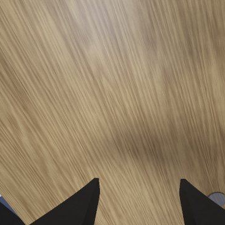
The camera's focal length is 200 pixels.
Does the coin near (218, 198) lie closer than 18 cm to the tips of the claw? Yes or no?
Yes.
